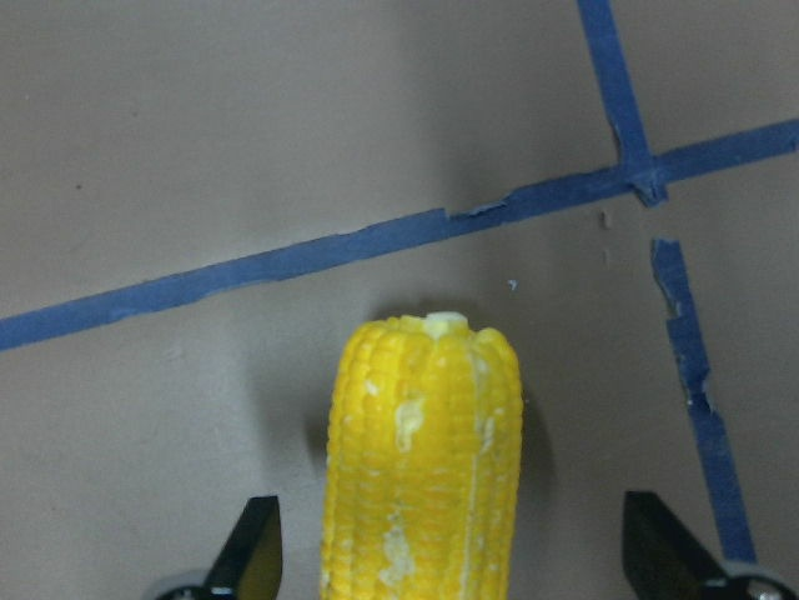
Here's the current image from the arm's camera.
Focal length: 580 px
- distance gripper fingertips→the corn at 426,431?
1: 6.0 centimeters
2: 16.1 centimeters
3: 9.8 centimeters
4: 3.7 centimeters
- 4: 3.7 centimeters
